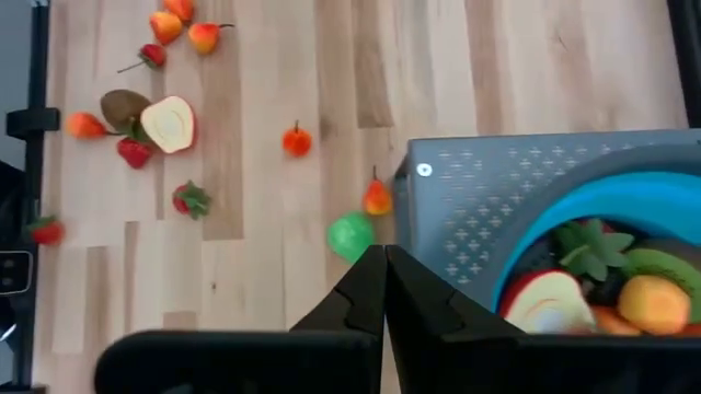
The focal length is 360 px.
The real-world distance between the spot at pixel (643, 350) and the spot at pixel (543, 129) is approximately 16.2 in.
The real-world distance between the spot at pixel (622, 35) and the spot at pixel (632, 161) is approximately 12.9 in.
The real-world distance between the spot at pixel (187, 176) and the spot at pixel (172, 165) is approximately 0.9 in.
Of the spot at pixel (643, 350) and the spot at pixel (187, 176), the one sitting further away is the spot at pixel (187, 176).
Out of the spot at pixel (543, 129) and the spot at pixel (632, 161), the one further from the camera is the spot at pixel (543, 129).
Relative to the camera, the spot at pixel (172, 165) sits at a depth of 15.7 in.
